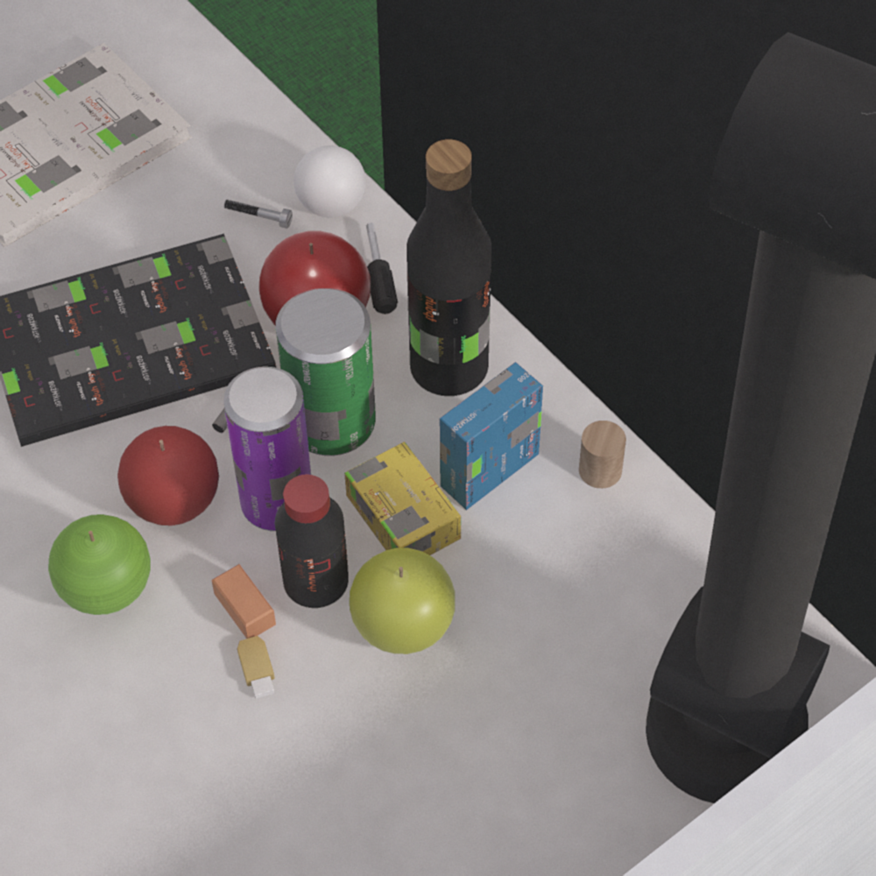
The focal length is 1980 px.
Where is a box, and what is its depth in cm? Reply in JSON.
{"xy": [490, 435], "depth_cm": 137.5}
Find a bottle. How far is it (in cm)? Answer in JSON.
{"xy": [448, 279], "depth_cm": 137.2}
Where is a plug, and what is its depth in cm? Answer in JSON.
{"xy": [256, 666], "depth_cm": 134.8}
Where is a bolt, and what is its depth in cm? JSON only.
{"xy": [261, 212], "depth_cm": 157.6}
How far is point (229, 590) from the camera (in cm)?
136.6
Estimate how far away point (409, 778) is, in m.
1.31
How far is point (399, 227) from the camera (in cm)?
158.0
